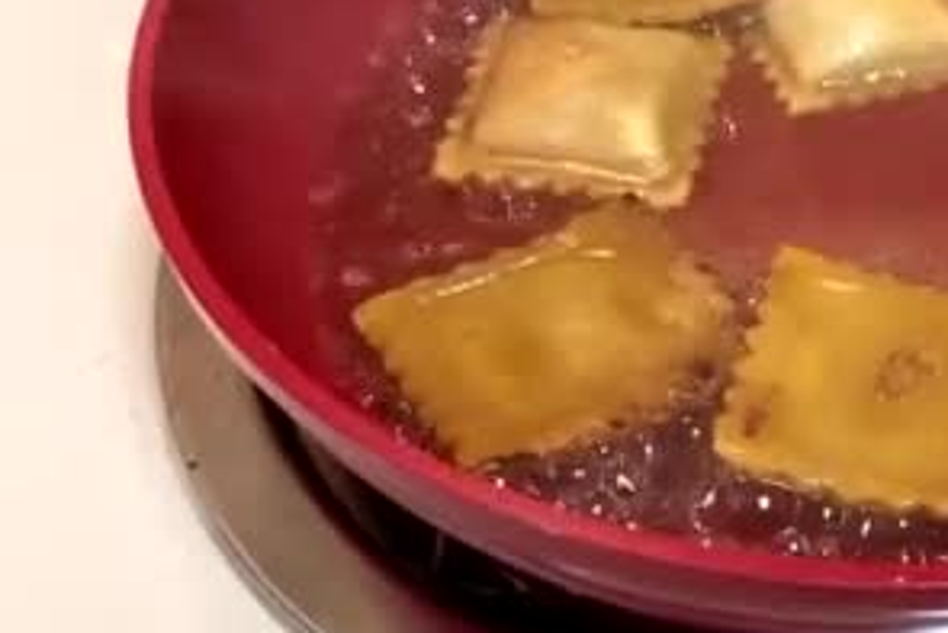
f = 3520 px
> Quick one: depth of the pan rim located at <743, 557>?
roughly 21.6 inches
> Depth to the golden brown ravioli located at <551, 335>, please.
roughly 25.4 inches
> What's the spatial distance between the pan rim located at <743, 557> and the golden brown ravioli located at <551, 335>?
roughly 4.3 inches
